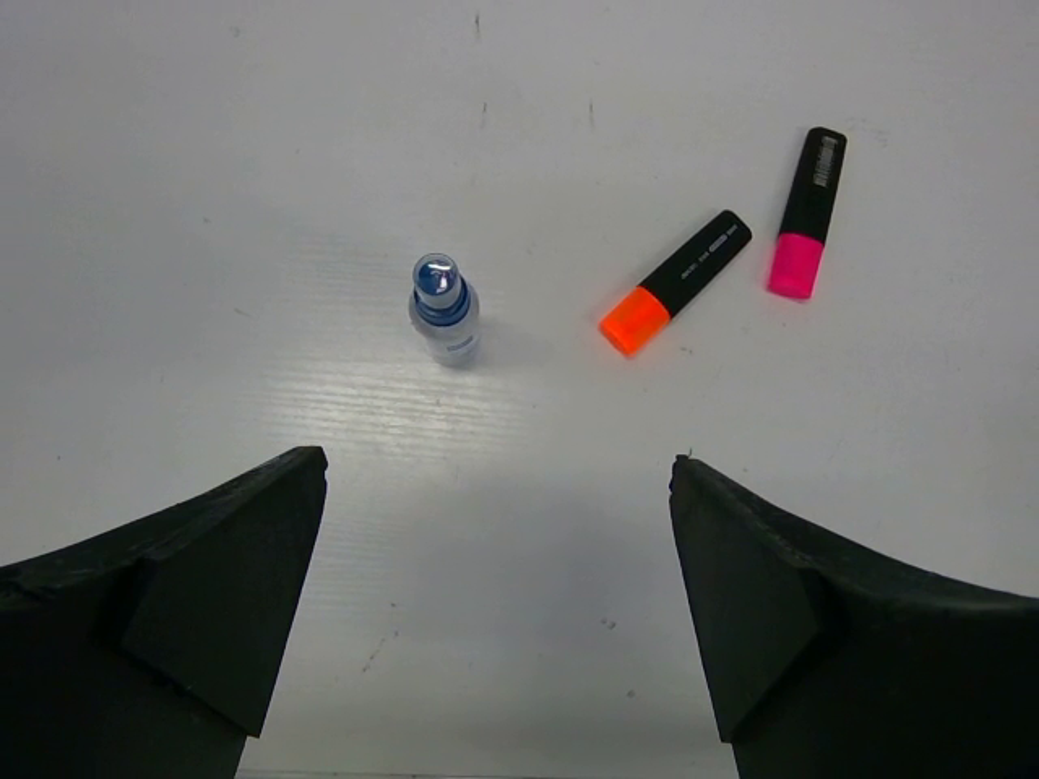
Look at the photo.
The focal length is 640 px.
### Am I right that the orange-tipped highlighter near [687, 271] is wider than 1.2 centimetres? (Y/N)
Y

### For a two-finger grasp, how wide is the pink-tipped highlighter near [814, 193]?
Approx. 2.6 centimetres

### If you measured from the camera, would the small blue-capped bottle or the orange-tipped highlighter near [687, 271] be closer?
The small blue-capped bottle

